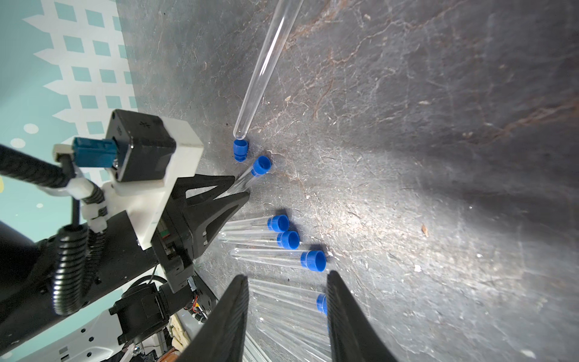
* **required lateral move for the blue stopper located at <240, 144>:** left
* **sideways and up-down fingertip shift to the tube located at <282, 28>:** 0 inches to the left, 4 inches up
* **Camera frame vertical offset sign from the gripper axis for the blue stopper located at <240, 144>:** up
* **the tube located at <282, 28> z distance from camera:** 6 inches
